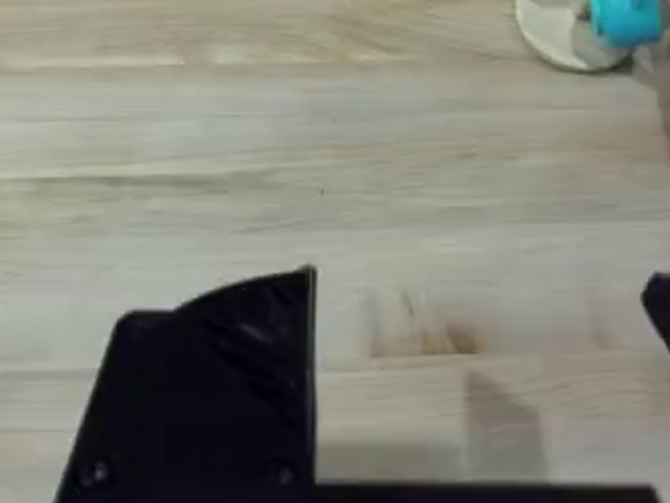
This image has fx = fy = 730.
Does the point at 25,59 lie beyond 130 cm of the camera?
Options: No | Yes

No

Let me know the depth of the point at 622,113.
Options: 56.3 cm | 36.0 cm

56.3 cm

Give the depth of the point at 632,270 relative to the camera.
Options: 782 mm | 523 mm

523 mm

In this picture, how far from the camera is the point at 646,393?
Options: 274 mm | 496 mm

496 mm

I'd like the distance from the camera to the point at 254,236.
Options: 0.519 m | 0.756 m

0.519 m

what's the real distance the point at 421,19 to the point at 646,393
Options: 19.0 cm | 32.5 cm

32.5 cm

